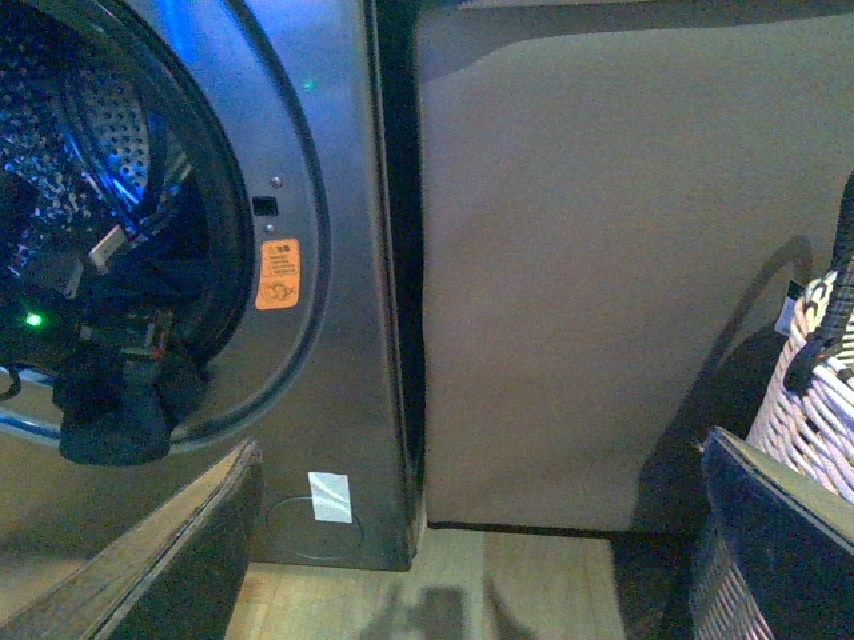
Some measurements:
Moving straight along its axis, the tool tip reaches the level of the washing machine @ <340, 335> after 32 centimeters.
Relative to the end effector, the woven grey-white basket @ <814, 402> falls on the right.
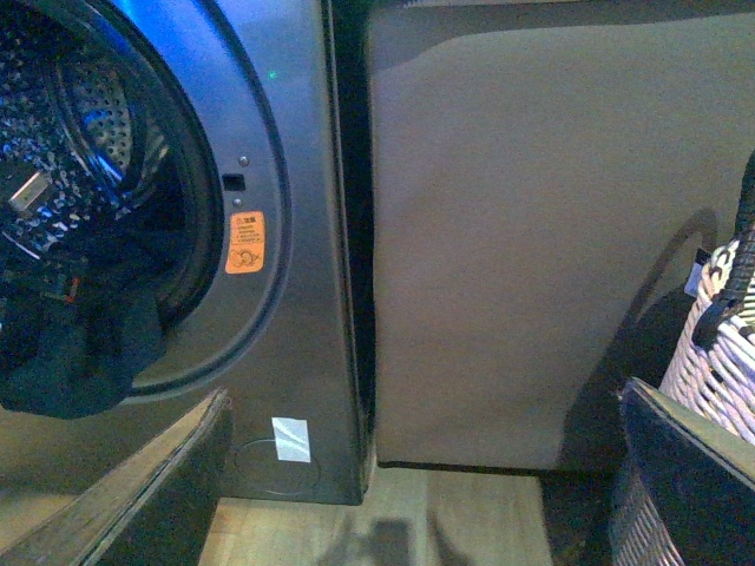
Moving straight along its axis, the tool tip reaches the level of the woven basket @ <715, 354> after 17 centimeters.
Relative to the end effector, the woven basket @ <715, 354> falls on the right.
